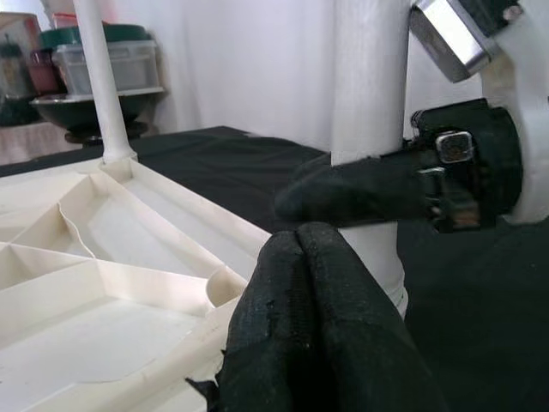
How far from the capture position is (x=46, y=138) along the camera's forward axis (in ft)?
3.50

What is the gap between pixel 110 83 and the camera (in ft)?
1.53

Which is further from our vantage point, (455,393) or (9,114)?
(9,114)

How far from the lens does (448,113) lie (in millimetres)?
138

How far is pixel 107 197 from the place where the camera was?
41.7cm

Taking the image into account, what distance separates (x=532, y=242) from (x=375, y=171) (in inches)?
10.43

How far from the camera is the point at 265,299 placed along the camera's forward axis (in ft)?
0.21

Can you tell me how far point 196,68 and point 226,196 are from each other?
23.66 inches

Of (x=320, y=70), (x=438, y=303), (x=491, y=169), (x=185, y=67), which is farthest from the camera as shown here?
(x=185, y=67)

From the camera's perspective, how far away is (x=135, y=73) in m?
0.94

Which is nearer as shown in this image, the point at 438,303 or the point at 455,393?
the point at 455,393

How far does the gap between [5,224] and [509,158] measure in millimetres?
422

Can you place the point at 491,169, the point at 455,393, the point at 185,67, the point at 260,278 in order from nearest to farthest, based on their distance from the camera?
1. the point at 260,278
2. the point at 491,169
3. the point at 455,393
4. the point at 185,67

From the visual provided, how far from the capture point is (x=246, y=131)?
797mm

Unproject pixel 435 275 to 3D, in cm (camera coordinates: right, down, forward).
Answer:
(12.3, 5.4, 27.2)

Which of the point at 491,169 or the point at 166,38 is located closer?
the point at 491,169

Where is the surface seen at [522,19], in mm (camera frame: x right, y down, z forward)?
(79, -61, 112)

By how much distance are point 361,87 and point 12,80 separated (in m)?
1.24

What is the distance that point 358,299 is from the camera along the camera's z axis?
62mm

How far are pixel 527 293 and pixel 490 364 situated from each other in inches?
3.44

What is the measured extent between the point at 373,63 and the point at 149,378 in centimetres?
17.1

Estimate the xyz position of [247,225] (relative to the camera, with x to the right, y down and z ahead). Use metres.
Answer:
(-0.024, 0.014, 0.272)

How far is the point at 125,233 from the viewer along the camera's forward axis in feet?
1.08
